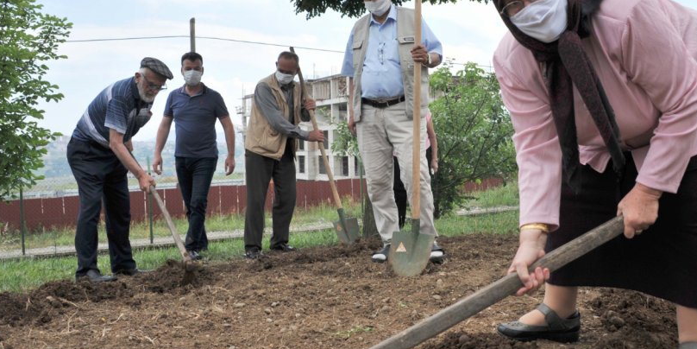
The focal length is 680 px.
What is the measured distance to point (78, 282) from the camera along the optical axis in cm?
456

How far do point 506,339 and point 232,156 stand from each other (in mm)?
4630

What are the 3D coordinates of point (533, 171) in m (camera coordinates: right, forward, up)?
(0.67, 2.47, 0.01)

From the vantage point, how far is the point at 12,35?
6598mm

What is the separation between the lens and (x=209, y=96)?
6.70 meters

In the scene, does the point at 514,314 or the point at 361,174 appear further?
the point at 361,174

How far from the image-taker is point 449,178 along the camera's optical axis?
27.7 ft

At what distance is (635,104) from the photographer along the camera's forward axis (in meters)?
2.25

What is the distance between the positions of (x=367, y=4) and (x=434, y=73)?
3.93m

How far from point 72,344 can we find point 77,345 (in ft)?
0.17

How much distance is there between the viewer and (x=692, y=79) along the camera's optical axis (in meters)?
2.12

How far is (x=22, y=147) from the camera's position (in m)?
6.40

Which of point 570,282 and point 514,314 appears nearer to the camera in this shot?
point 570,282

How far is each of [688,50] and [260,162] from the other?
4287 millimetres

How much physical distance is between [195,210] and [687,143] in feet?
16.3

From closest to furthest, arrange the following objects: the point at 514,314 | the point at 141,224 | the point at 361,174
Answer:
the point at 514,314
the point at 361,174
the point at 141,224

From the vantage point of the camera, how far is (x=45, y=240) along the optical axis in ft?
35.8

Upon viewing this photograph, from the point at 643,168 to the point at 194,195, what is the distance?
4.84 meters

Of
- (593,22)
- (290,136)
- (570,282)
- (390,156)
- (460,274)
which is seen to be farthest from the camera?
(290,136)

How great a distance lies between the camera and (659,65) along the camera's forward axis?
2.09 m

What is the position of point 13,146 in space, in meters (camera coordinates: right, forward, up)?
(-3.09, 6.31, 0.26)

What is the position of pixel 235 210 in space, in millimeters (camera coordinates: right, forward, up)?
(-2332, 14017, -736)
